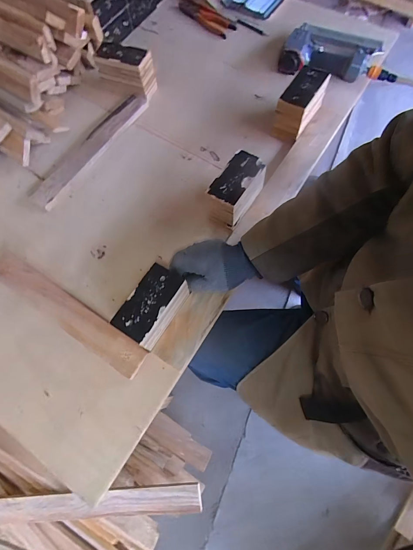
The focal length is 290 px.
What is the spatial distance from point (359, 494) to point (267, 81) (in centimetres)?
119.1

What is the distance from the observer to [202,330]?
0.503 meters

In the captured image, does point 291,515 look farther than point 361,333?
Yes

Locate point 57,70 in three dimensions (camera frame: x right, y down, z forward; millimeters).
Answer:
(-330, -452, 651)

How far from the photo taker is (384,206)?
369mm

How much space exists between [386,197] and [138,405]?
1.507 ft

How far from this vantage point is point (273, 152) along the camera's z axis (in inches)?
25.66

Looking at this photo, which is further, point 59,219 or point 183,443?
point 183,443

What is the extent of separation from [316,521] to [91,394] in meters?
0.839

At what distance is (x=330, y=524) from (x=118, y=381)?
33.67 inches

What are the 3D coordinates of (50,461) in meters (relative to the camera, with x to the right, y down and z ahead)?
(-0.229, 0.273, 0.431)

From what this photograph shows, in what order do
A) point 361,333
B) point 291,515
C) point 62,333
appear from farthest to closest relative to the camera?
1. point 291,515
2. point 62,333
3. point 361,333

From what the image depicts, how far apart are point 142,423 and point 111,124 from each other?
622mm

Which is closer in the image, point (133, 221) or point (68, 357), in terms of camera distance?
point (68, 357)

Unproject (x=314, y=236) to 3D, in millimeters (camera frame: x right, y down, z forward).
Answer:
(157, -56, 429)

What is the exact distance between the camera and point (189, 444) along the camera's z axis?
2.745 feet

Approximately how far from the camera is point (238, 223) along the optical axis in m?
0.565

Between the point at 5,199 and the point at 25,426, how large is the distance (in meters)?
0.454

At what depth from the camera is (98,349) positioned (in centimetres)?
49.0

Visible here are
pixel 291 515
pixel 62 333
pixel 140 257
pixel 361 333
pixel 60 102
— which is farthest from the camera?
pixel 291 515

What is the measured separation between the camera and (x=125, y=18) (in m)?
0.724

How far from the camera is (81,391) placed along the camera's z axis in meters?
0.482

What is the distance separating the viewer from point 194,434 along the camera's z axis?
0.961 metres
